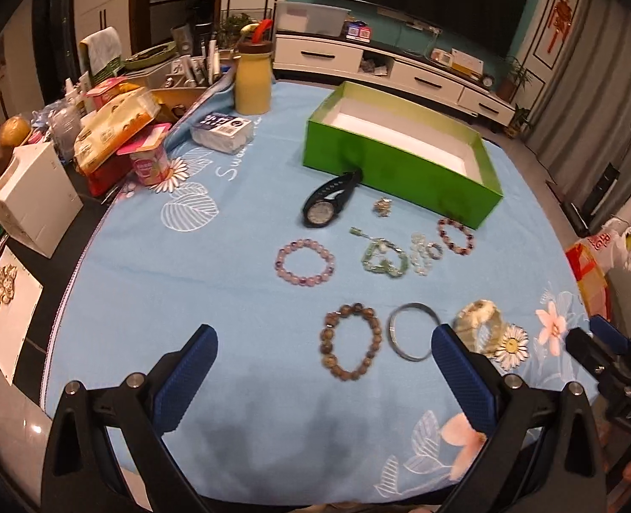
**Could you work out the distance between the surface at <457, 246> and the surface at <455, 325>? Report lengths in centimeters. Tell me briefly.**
Somewhere around 11.8 cm.

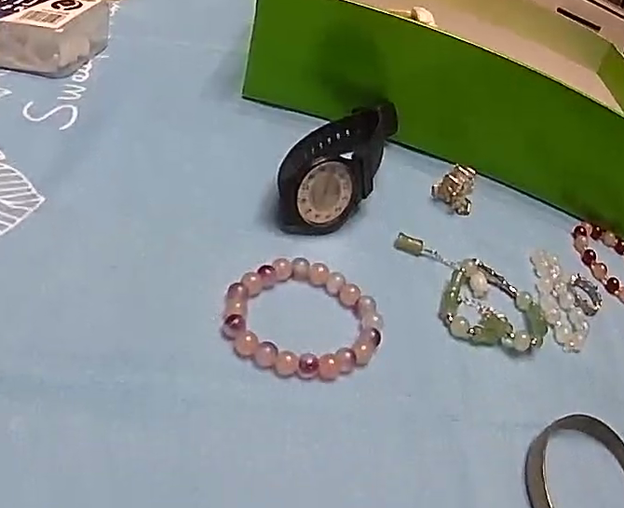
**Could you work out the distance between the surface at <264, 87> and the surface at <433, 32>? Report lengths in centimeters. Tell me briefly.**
Somewhere around 9.8 cm.

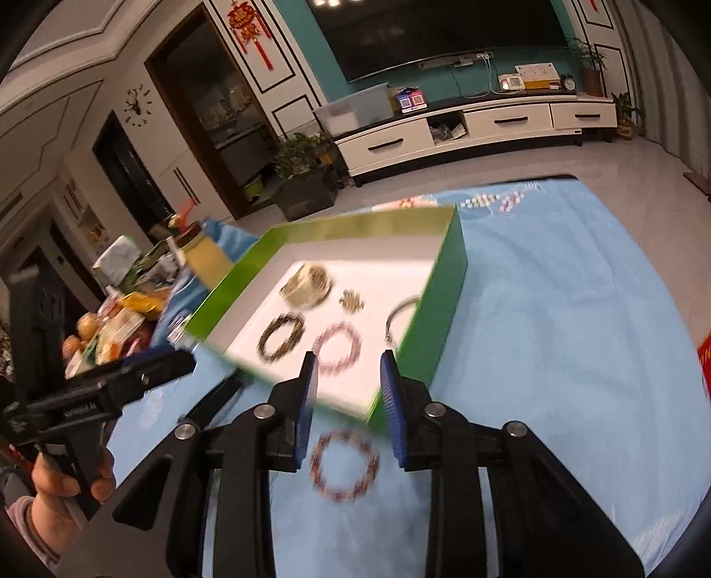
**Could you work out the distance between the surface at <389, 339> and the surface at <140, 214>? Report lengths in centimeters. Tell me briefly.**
Somewhere around 416.0 cm.

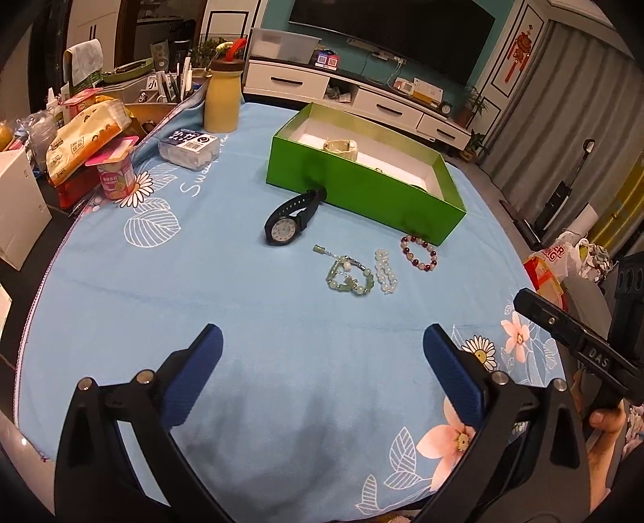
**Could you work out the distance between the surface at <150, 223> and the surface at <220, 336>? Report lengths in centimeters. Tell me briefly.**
Somewhere around 20.8 cm.

